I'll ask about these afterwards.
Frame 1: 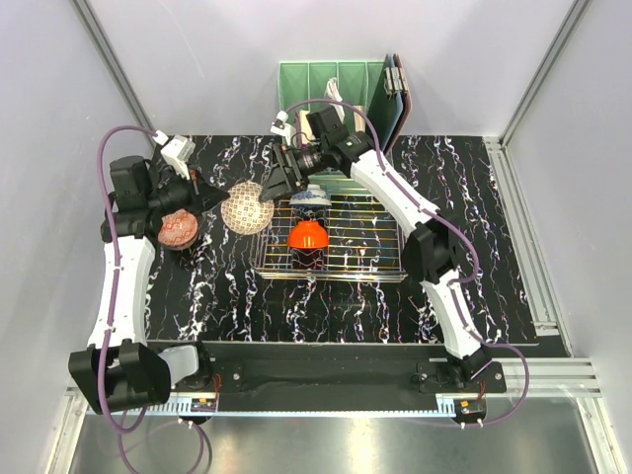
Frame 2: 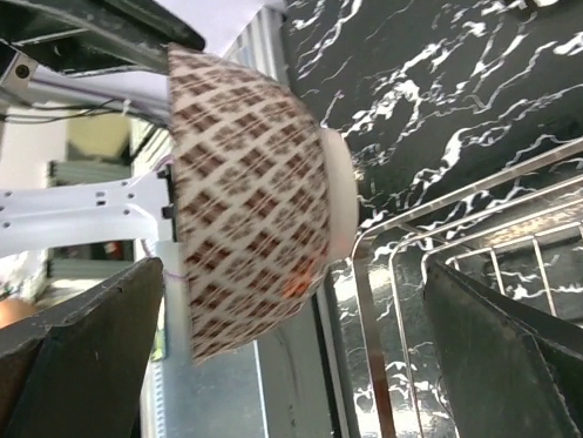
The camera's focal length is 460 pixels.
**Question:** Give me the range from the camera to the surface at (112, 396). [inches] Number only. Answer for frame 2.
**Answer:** 4.3

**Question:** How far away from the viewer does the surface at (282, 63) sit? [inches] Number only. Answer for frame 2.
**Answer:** 24.7

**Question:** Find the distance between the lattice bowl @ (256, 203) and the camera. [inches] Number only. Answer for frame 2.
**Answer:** 4.9

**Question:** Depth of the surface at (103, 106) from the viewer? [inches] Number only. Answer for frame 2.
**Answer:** 30.5

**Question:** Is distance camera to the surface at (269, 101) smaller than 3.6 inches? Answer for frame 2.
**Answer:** No.

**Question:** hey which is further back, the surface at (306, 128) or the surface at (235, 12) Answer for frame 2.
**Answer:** surface at (235, 12)

